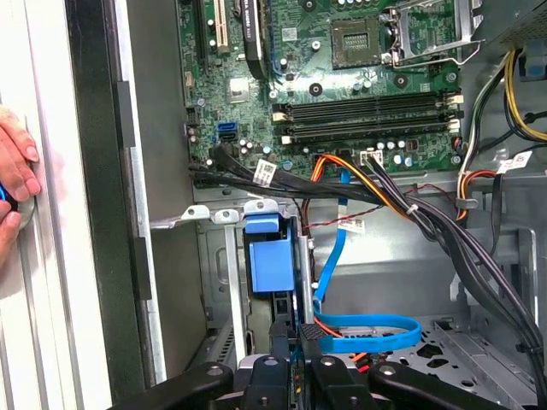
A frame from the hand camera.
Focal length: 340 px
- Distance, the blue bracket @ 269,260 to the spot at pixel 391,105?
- 19.8 centimetres.
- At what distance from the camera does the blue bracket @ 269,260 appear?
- 17.5 centimetres.
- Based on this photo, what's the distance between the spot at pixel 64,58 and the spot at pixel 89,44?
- 23.3 centimetres.
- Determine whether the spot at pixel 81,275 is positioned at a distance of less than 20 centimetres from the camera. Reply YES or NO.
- NO.
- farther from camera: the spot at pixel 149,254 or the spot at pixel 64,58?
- The spot at pixel 64,58.
